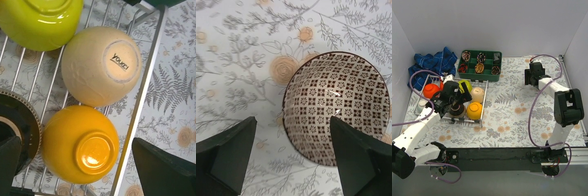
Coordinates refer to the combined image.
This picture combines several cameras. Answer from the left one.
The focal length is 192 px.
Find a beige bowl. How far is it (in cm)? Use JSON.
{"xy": [101, 66], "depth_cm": 21.2}
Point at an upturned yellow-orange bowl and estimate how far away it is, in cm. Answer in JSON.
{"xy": [80, 145], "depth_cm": 21.6}
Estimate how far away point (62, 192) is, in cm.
32.4
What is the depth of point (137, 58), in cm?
22.6
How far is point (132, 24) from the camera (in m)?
0.318
